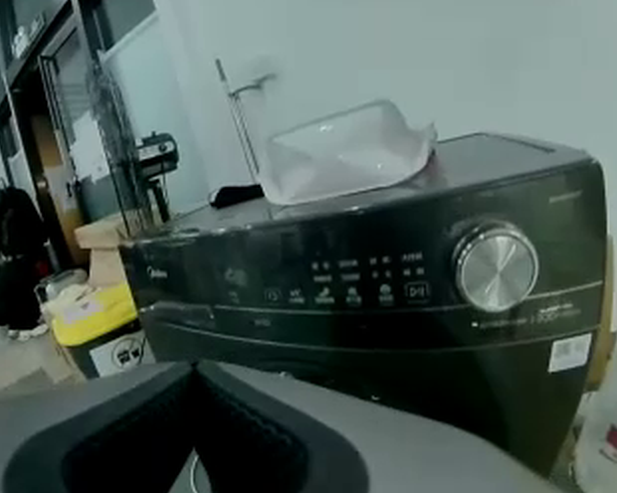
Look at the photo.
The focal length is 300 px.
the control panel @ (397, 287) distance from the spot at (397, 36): 0.86 metres
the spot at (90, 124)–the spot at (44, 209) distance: 1.36 metres
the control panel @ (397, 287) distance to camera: 0.27 metres
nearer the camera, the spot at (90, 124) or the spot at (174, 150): The spot at (174, 150)
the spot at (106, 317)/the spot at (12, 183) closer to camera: The spot at (106, 317)
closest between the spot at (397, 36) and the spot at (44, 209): The spot at (397, 36)
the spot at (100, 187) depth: 1.90 metres
